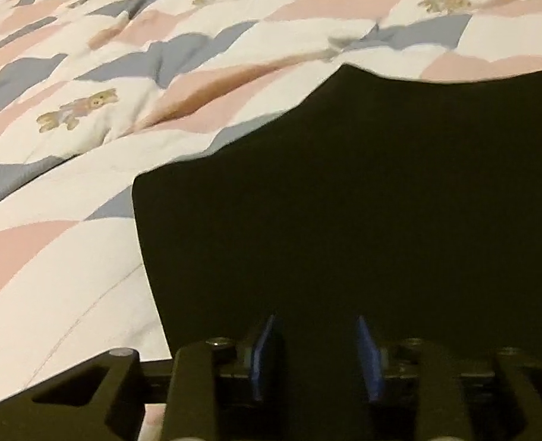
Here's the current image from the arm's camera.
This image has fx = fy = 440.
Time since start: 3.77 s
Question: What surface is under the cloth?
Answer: The cloth is lying on a quilted, patterned bedspread.

Question: Give the 3D distance separating the black garment at (446, 203) and the spot at pixel (188, 430). Report lengths in cm. Reply in plain English.
Answer: Just about 16.7 centimeters.

Question: Farther one, the spot at pixel (485, 6) or the spot at pixel (489, 160)? Reply in plain English.
Answer: The spot at pixel (485, 6) is the farther one.

Question: For this image, determine the depth of the black garment at (446, 203). Report lengths in cm. Reply in plain English.
Answer: The black garment at (446, 203) sits about 19.7 centimeters away.

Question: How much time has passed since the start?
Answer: 3.77 s have passed since the start.

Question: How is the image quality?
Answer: Dim, warm light and slightly blurry

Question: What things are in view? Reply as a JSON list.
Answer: ["black cloth", "patterned bedspread", "gripper"]

